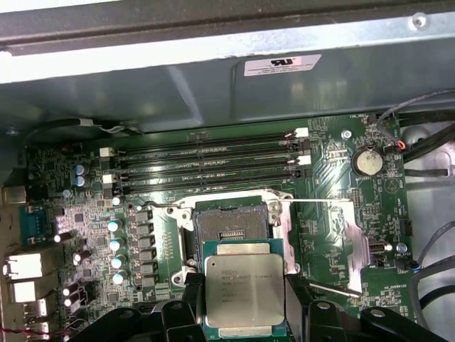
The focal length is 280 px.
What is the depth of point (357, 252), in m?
0.220
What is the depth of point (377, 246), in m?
0.213
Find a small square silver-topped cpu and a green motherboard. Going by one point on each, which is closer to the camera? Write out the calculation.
Small square silver-topped cpu: at (244, 284), depth ≈ 14.9 cm
Green motherboard: at (103, 192), depth ≈ 21.0 cm
Depths: 14.9 < 21.0
Closer: small square silver-topped cpu
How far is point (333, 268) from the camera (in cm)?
22.4
